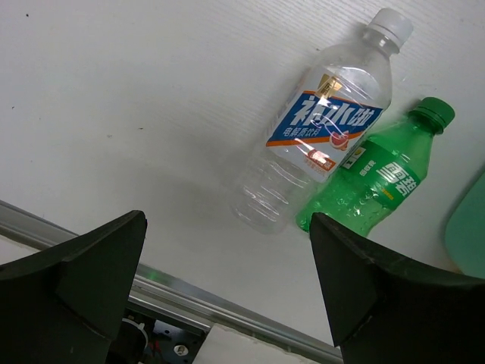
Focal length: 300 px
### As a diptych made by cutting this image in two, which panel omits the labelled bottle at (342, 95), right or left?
left

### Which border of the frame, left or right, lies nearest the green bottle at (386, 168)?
right

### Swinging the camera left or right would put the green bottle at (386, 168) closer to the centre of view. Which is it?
right

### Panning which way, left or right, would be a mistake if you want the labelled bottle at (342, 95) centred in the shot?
left

